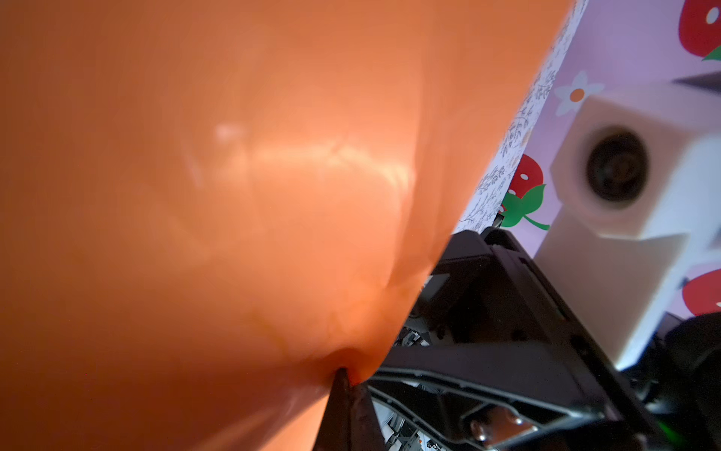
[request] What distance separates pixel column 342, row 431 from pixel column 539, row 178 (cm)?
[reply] 56.1 cm
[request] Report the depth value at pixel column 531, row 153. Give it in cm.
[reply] 46.5 cm
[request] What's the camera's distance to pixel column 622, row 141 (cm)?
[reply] 6.8 cm
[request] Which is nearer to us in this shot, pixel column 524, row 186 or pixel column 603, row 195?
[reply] Pixel column 603, row 195
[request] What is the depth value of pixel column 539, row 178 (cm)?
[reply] 47.4 cm
